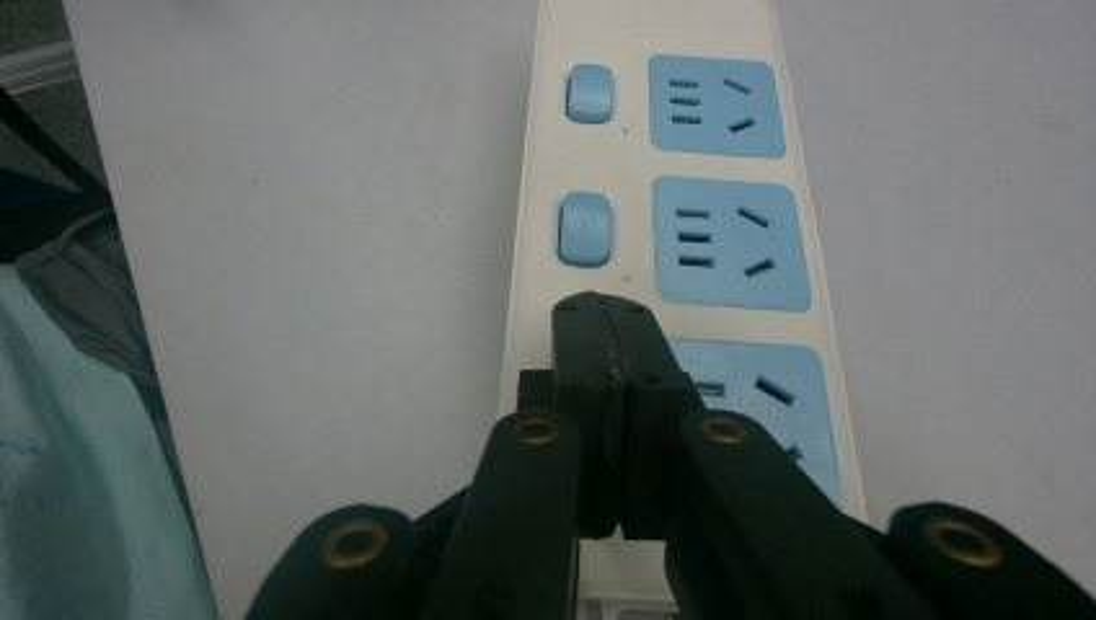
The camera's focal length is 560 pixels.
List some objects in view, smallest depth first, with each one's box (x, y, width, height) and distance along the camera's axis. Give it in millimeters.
- white power strip: [499, 0, 367, 617]; 136 mm
- light blue cloth: [0, 266, 215, 354]; 182 mm

